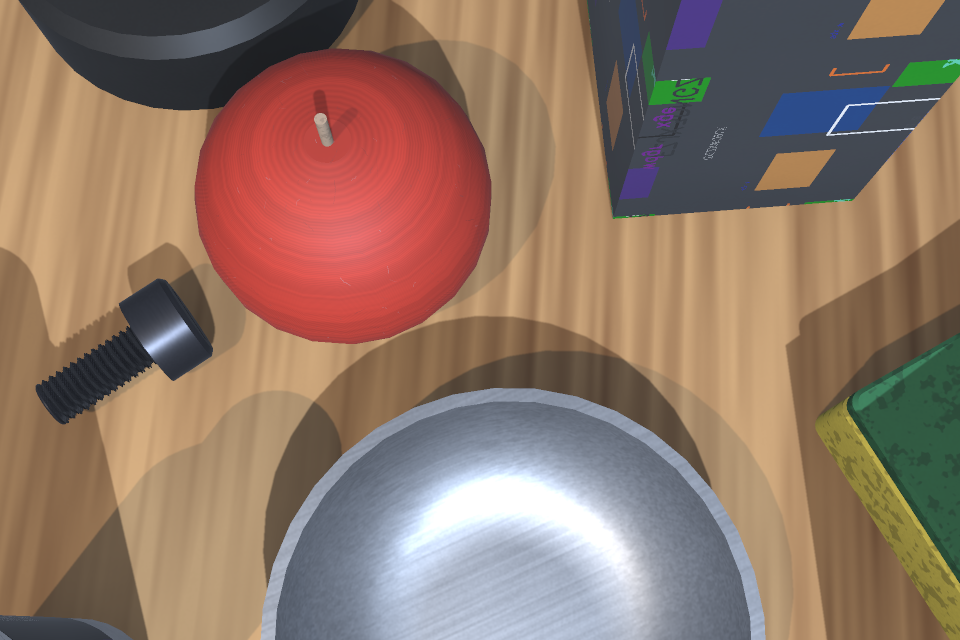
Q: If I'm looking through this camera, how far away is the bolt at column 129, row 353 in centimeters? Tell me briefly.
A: Estimated at 26.5 cm.
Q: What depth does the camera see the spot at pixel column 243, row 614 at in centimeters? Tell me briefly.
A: Approximately 26.3 cm.
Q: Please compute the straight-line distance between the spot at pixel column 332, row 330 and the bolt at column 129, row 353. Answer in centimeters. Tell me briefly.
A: 5.5 cm
